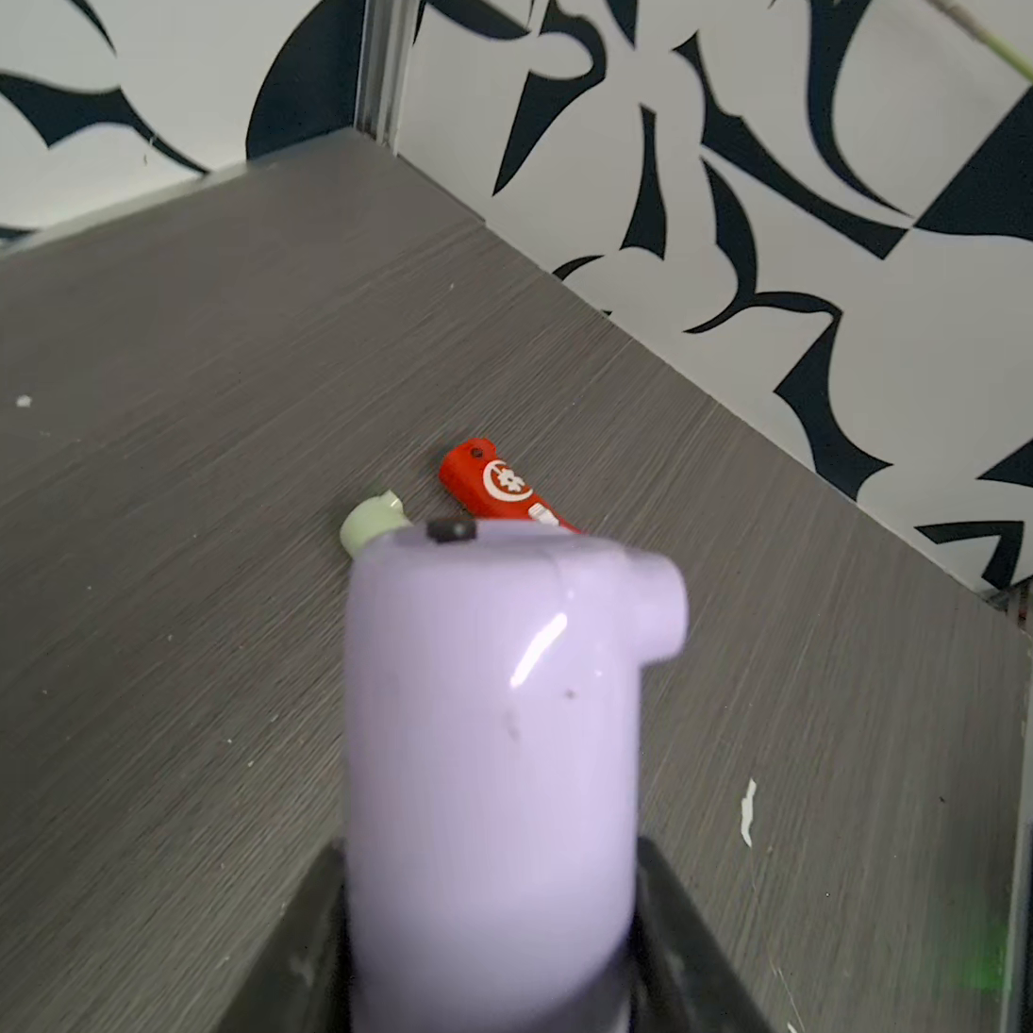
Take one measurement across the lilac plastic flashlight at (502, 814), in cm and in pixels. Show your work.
True size ≈ 3.1 cm
Endpoints: (349, 814), (636, 814)
Apparent size = 636 - 349 = 287 px
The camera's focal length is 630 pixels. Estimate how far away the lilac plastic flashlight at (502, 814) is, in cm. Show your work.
Distance from the camera = focal length · true size / apparent size = 630 · 3.1 / 287 = 6.8 cm
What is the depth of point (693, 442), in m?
0.511
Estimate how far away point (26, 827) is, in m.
0.258
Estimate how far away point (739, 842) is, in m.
0.341
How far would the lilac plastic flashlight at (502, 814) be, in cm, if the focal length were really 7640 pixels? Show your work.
Distance from the camera = focal length · true size / apparent size = 7640 · 3.1 / 287 = 82.5 cm
